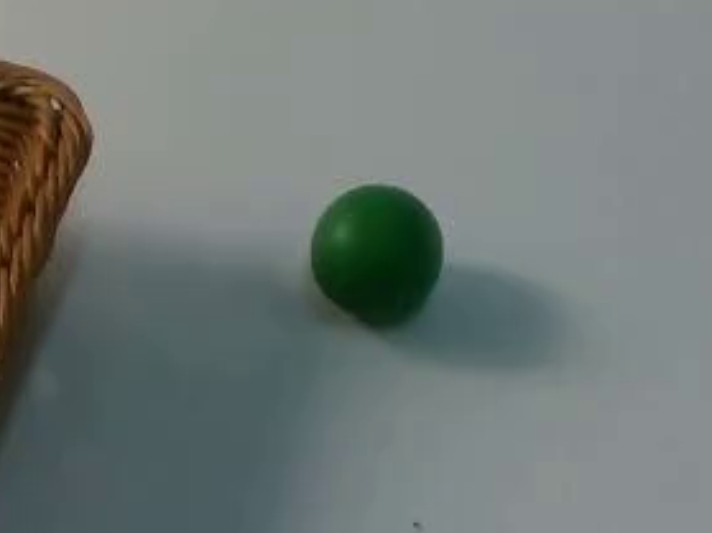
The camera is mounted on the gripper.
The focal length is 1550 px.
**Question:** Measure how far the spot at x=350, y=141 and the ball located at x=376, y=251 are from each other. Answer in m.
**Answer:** 0.094 metres.

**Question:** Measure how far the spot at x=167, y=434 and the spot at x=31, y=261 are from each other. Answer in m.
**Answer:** 0.071 metres.

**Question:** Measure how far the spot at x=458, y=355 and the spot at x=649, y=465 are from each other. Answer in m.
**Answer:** 0.071 metres.

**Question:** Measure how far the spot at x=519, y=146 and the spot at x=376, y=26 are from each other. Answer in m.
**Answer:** 0.089 metres.

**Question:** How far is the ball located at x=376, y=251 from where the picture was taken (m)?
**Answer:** 0.501 metres.

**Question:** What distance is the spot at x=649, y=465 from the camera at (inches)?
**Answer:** 19.0 inches.

